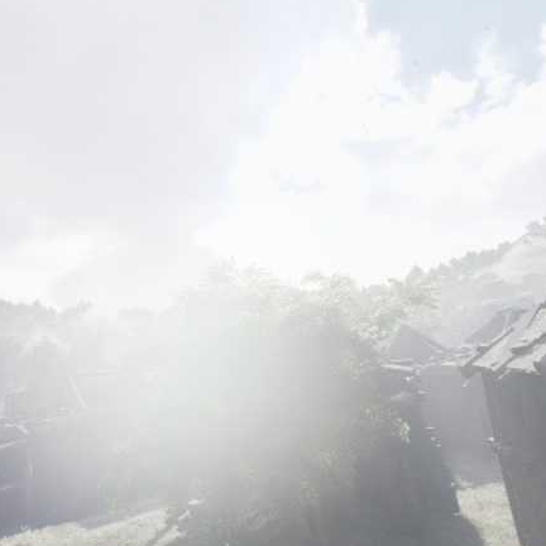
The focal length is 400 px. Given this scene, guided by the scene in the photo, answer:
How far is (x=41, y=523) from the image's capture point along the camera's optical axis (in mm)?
21728

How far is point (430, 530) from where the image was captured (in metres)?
17.5

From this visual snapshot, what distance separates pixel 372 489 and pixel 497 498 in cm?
582

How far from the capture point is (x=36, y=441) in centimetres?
2570

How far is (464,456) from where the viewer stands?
88.9ft

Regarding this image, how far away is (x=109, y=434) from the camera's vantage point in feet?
95.4

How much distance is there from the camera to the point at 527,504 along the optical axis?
1370 centimetres

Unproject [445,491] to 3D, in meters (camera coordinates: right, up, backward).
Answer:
(7.87, -10.19, -19.45)

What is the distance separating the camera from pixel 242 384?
12.3 m

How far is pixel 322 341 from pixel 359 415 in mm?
2588

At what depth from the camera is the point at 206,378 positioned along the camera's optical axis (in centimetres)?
1082

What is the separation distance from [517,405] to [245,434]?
341 inches

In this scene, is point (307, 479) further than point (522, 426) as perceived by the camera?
No

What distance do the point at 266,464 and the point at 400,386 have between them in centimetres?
855

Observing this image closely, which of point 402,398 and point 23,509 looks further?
point 23,509

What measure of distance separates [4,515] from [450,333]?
76.5 metres

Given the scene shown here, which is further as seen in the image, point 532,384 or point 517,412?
point 517,412

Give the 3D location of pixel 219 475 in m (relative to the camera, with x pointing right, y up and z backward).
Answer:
(-1.62, -5.96, -11.64)

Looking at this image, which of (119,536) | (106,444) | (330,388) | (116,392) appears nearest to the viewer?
(330,388)

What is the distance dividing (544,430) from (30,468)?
2622 centimetres

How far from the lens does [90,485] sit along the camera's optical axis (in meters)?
27.1

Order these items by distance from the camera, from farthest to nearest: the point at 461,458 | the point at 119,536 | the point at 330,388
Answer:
the point at 461,458 → the point at 119,536 → the point at 330,388

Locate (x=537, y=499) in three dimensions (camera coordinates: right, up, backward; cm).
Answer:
(803, -701, -1312)
